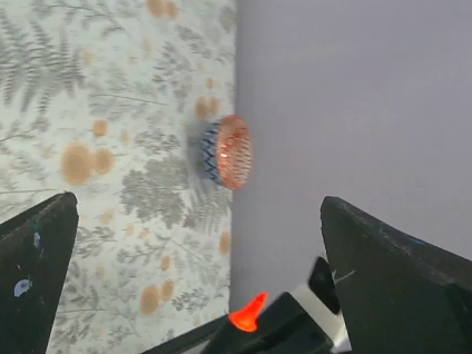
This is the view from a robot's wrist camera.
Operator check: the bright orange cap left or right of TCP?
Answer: right
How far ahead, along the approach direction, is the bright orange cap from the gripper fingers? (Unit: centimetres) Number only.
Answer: 2.4
